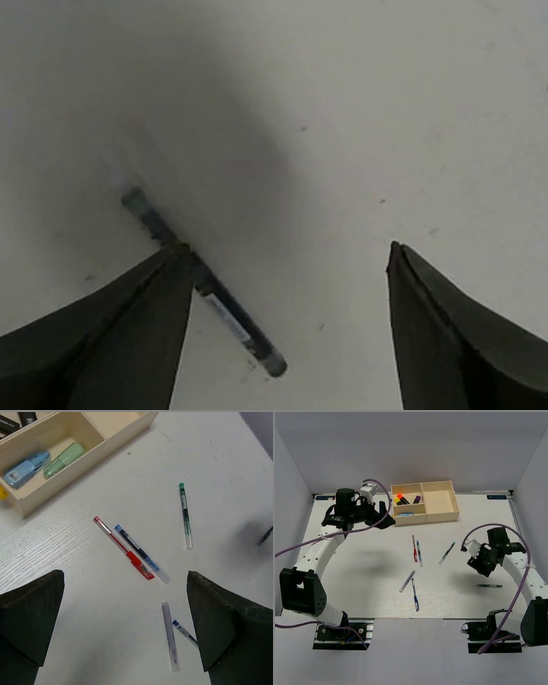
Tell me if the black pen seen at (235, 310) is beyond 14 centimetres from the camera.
yes
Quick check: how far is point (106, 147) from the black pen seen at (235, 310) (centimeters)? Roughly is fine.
9 centimetres
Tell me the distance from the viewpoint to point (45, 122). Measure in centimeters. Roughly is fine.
20 centimetres
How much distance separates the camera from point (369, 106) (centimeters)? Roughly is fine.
22 centimetres
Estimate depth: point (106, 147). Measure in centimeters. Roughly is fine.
21 centimetres
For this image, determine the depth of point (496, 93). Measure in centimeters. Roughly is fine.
22 centimetres
